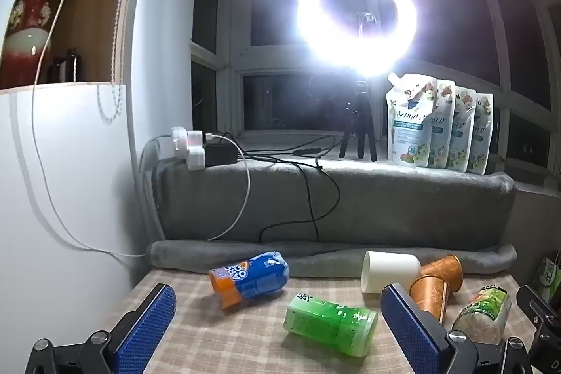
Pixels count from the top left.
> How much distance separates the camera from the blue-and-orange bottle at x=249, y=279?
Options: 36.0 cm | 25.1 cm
36.0 cm
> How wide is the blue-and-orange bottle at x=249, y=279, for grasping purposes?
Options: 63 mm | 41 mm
63 mm
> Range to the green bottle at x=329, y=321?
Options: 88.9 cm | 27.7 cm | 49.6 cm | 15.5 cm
27.7 cm
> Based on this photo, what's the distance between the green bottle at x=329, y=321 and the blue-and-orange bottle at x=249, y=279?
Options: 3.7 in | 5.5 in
5.5 in
